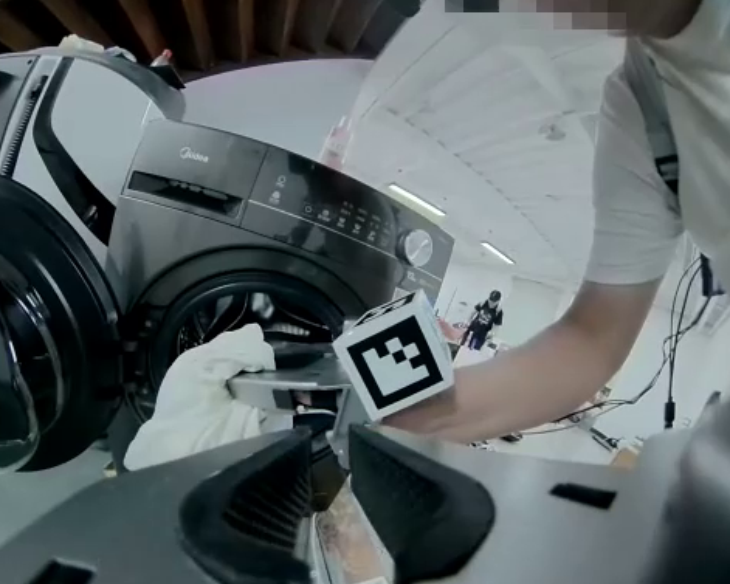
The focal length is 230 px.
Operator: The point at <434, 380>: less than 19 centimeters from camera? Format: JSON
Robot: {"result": true}
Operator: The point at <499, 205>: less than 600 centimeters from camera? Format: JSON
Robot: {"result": true}
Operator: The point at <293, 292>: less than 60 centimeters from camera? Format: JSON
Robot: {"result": true}
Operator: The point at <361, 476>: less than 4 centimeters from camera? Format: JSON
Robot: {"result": false}
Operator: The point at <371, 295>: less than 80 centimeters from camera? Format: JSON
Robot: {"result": true}
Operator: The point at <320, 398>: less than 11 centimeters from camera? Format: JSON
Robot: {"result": false}
